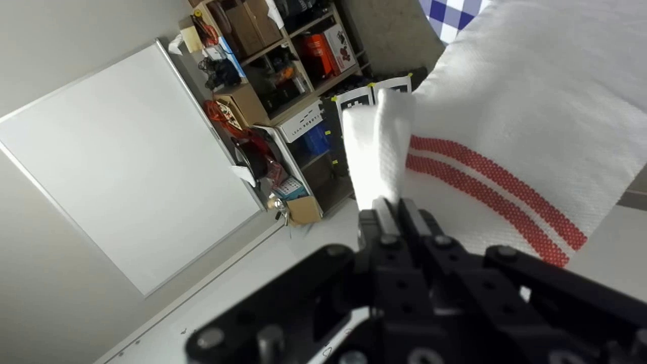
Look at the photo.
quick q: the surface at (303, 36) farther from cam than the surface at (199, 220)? no
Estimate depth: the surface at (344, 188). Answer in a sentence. It's 2.44 meters away.
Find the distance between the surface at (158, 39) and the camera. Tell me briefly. Approximately 2.21 meters.
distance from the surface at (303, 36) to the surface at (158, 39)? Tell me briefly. ~0.88 meters
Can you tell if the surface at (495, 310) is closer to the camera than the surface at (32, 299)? yes
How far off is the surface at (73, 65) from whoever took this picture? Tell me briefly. Maybe 2.07 meters.
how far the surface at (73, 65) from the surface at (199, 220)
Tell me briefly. approx 1.18 meters
